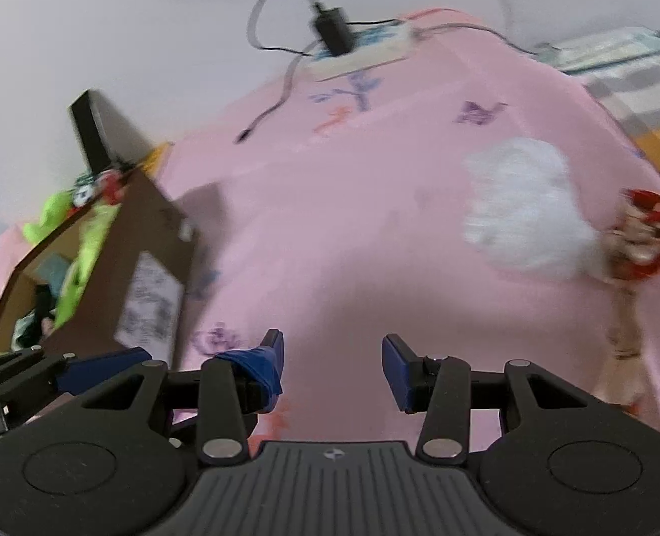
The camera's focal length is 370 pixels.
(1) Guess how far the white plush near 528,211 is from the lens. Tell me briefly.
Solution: I'd say 17.9 centimeters.
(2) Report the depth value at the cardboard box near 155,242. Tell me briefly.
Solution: I'd estimate 34.2 centimeters.
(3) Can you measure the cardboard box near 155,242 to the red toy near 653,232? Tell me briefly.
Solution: Straight line: 40.1 centimeters.
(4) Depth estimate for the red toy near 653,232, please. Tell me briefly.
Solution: The depth is 15.0 centimeters.
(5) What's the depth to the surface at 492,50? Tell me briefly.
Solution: It's about 38.3 centimeters away.
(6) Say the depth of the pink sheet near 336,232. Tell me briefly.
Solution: Maybe 31.5 centimeters.
